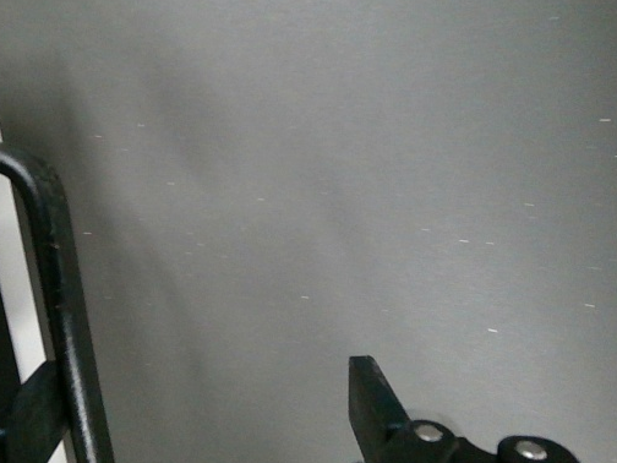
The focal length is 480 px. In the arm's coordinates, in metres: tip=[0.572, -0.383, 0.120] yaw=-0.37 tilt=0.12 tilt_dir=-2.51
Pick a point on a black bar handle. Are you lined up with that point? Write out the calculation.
Black bar handle: pixel (61, 304)
Going straight down, the gripper lands at: (239, 271)
Gap right in the picture ≈ -0.036 m
Gap up in the picture ≈ 0.043 m, ignoring height (the point only appears below the landing spot because of the viewpoint)
Picture right, in the arm's axes = (cos(yaw), sin(yaw)) = (cos(-0.37), sin(-0.37)) = (0.932, -0.362)
Picture up, in the arm's axes = (-sin(yaw), cos(yaw)) = (0.362, 0.932)
Move = gap right * picture right + gap up * picture up = -0.036 * (0.932, -0.362) + 0.043 * (0.362, 0.932) = (-0.018, 0.053) m
Target = tip + move = (0.572, -0.383) + (-0.018, 0.053) = (0.554, -0.330) m
Length of the move = sqrt((-0.018)^2 + 0.053^2) = 0.056 m
Lined up (within 0.02 m)? 0.056 >= 0.02, so no
